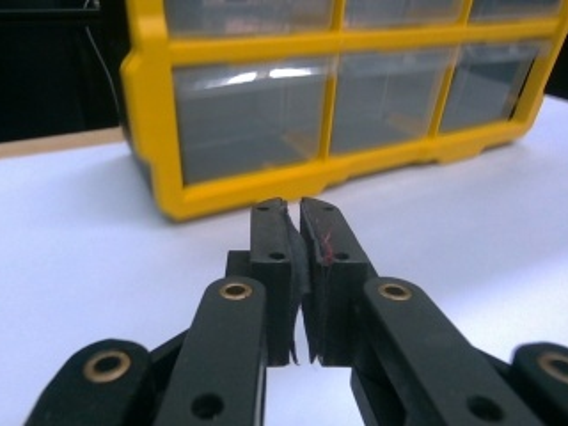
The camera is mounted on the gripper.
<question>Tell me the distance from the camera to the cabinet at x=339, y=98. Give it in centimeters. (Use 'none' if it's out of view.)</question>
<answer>30.0 cm</answer>
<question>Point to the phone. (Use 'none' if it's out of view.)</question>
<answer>none</answer>
